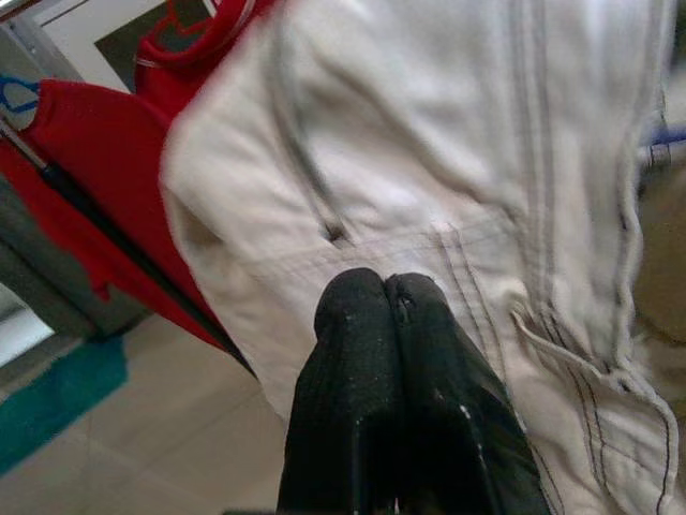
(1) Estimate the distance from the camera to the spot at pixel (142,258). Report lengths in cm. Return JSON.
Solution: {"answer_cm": 66.9}
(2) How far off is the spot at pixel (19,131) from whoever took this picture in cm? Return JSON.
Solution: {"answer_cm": 52.8}
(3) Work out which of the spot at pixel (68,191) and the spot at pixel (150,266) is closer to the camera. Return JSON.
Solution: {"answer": "spot at pixel (68,191)"}
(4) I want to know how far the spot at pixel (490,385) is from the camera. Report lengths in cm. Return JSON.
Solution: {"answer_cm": 6.1}
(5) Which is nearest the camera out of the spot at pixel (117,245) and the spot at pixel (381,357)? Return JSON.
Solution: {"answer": "spot at pixel (381,357)"}
